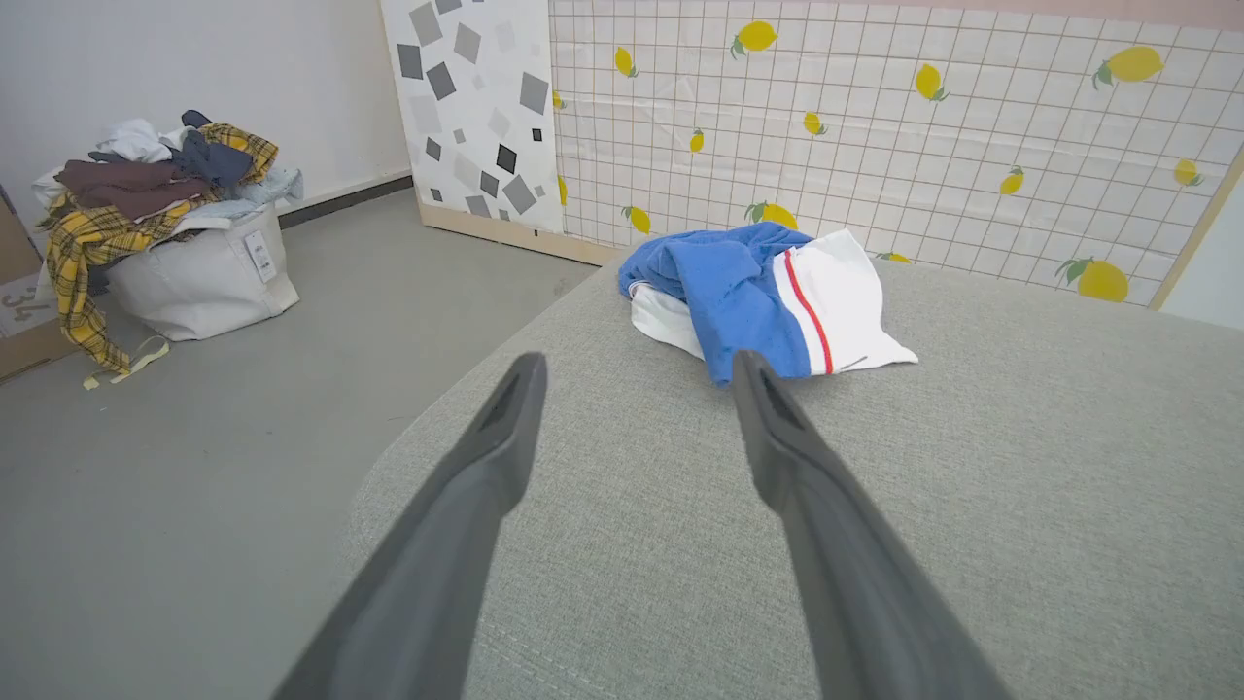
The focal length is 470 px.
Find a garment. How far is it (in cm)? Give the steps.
Location: (771, 290)
Edges: (633, 318), (880, 287)
Size in the image = √((880 - 633)² + (318 - 287)²) = 249 px
True size ≈ 19.5 cm
Depth = focal length · true size / size in the image = 470 · 19.5 / 249 = 36.8 cm
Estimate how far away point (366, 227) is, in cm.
164.2
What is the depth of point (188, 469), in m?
0.772
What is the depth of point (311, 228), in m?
1.638
